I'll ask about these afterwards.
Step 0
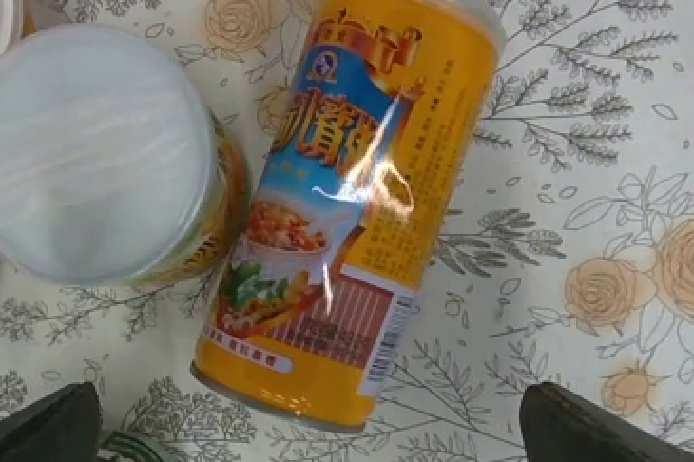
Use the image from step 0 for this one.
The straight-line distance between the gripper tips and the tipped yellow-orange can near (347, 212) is 9 cm.
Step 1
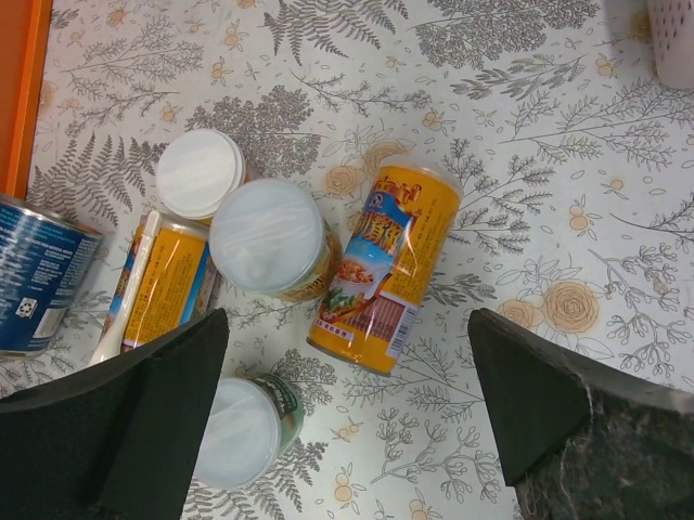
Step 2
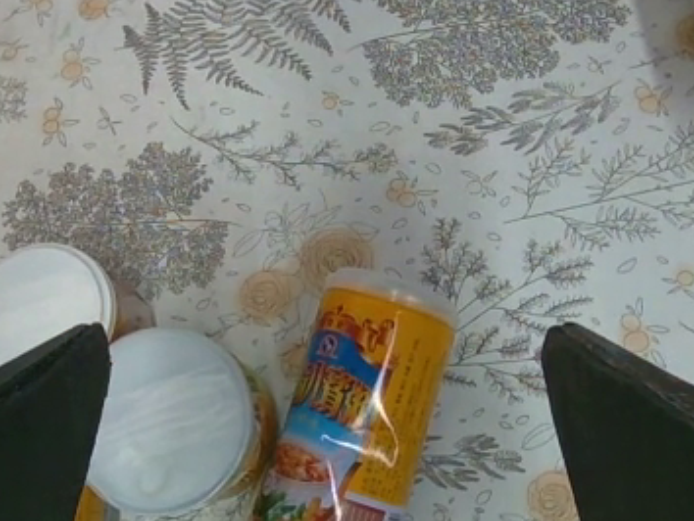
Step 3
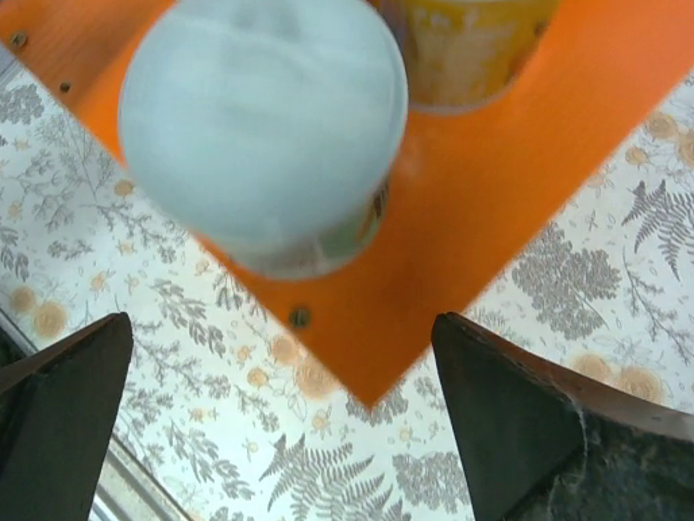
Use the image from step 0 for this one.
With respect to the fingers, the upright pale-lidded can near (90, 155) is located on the left.
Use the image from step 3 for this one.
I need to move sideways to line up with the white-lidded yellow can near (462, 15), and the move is 4 cm to the right.
